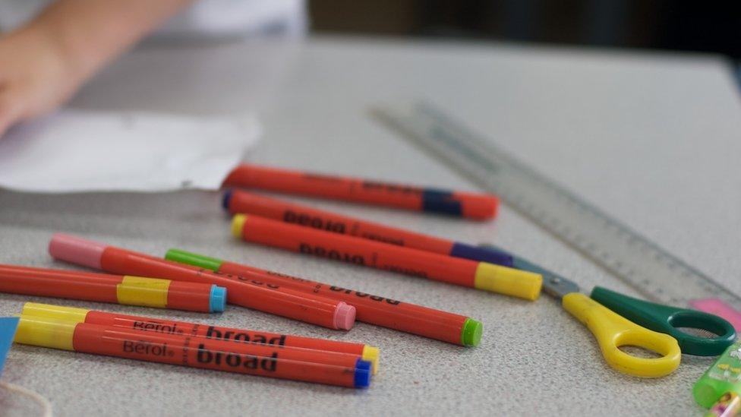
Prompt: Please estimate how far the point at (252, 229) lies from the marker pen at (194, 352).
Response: Just about 0.087 m.

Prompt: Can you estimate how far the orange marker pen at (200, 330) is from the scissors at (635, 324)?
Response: Approximately 0.161 m.

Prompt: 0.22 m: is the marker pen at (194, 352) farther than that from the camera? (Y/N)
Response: Y

